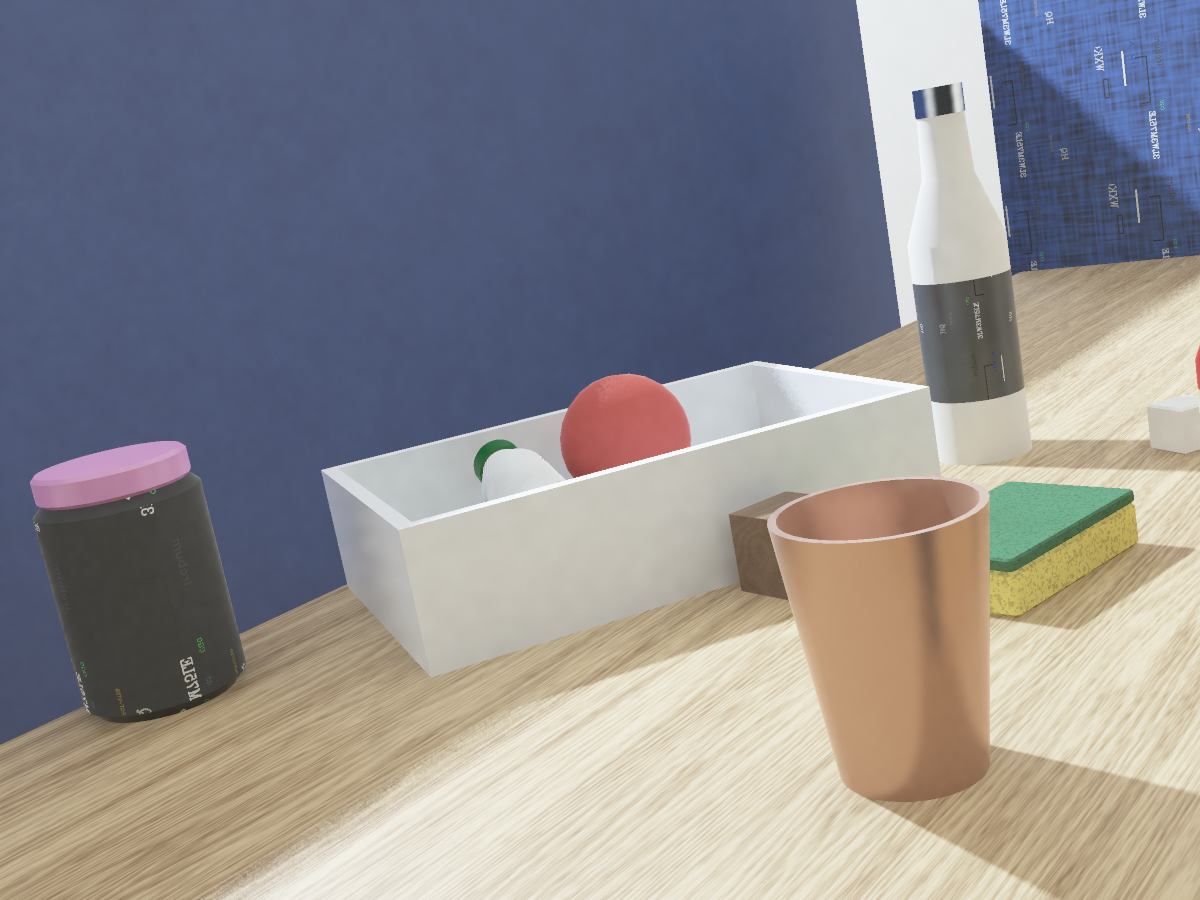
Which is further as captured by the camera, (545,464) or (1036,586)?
(545,464)

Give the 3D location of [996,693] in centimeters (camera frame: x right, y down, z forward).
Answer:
(15.4, 9.4, 54.2)

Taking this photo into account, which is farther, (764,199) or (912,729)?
(764,199)

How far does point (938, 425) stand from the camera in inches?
34.80

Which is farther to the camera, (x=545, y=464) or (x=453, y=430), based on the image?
(x=453, y=430)

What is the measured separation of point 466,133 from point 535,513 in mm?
605

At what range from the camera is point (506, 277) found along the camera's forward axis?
1.239 m

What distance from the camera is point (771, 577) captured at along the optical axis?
0.695 metres

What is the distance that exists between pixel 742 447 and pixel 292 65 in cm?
53.9

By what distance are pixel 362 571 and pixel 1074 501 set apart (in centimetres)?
38.4

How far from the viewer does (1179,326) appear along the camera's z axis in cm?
118.0

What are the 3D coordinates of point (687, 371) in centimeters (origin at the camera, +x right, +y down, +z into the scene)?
(9.1, -8.1, 145.0)

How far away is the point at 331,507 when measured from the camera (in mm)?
842

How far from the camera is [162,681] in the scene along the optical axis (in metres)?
0.681

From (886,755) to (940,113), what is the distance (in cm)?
49.2

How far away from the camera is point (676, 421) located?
80.6cm

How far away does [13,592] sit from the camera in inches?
34.77
